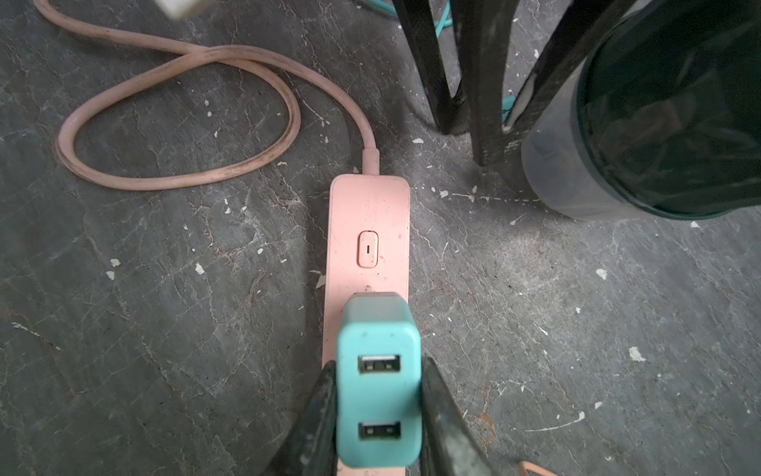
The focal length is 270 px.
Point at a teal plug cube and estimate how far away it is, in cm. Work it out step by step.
Location: (379, 425)
Opposite edges: (336, 380), (420, 380)
Size in pixels = 420 - 336 = 84 px
Actual size ≈ 2.5 cm
Depth = focal length × actual size / size in pixels = 270 × 2.5 / 84 = 8.0 cm
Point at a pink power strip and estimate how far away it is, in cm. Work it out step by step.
Location: (368, 220)
Opposite edges: (326, 268), (408, 272)
Size in pixels = √((408 - 326)² + (272 - 268)²) = 82 px
Actual size ≈ 4.3 cm
Depth = focal length × actual size / size in pixels = 270 × 4.3 / 82 = 14.2 cm
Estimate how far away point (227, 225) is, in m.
0.167
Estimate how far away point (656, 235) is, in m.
0.176
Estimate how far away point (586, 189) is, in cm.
13.0
